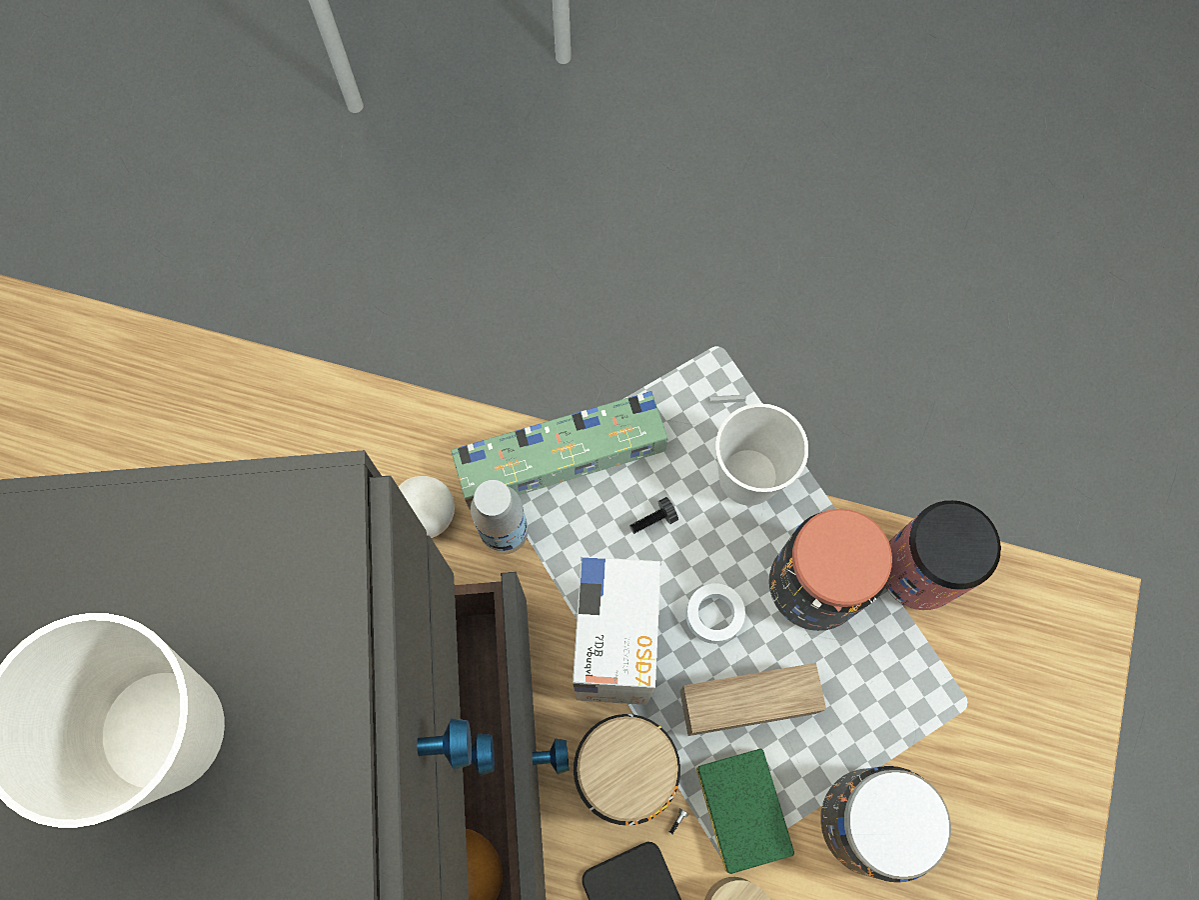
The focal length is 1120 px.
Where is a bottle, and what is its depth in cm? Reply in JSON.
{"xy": [499, 517], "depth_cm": 91.6}
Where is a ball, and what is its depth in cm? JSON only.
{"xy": [430, 502], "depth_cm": 97.5}
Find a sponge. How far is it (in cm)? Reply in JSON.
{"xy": [744, 811], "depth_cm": 92.7}
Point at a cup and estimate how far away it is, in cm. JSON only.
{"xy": [100, 721], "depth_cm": 54.5}
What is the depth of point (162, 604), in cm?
56.9
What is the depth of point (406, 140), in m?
1.959
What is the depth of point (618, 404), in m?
1.016
